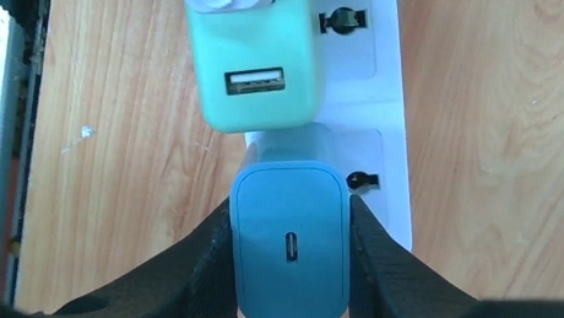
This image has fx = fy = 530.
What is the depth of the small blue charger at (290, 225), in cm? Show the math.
Real size ≈ 2.7 cm
Opposite edges: (232, 228), (348, 223)
Size in the image = sqrt((348 - 232)^2 + (228 - 223)^2) = 116 px
Depth = focal length * real size / size in the image = 530 * 2.7 / 116 = 12.3 cm
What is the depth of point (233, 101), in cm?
11.1
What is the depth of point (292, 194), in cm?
12.1
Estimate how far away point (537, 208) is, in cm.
19.5
